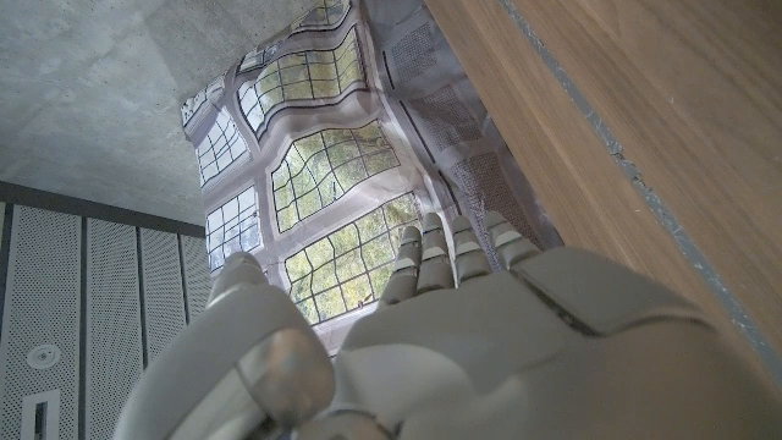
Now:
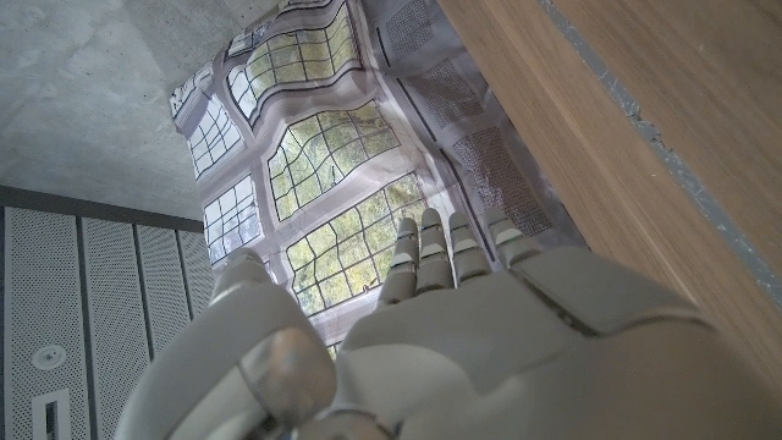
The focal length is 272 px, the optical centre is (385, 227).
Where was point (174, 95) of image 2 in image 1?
[185, 105]
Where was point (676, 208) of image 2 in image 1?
[657, 244]
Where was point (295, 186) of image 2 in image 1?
[296, 199]
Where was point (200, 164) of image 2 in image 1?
[207, 172]
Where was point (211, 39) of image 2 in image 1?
[225, 55]
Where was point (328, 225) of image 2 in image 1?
[326, 239]
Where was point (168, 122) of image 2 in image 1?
[177, 130]
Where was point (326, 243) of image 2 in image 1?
[324, 257]
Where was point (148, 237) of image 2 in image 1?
[151, 240]
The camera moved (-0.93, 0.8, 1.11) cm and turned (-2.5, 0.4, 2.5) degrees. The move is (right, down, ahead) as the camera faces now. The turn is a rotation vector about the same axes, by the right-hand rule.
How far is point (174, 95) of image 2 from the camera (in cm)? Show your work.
Same point in image 1: (185, 105)
Lens distortion: small, but non-square pixels can throw off triangulation
Estimated depth: about 93.3 cm
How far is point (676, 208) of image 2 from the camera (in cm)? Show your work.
Same point in image 1: (657, 244)
Lens distortion: small
With the camera's turn undone = (657, 244) rotated by (2.5, -0.4, -2.5) degrees = (653, 220)
Parallax in x = 653 - 676 = -23 px
Pixels from centre = 653 - 385 = 268 px
Depth = (focal length * move right - pixels from centre * move ahead) / parallax = (272 * (-0.93) - 268 * 1.11) / (-23) = (-252.96 - 297.48) / (-23) = -550.44 / (-23) = 23.9 cm
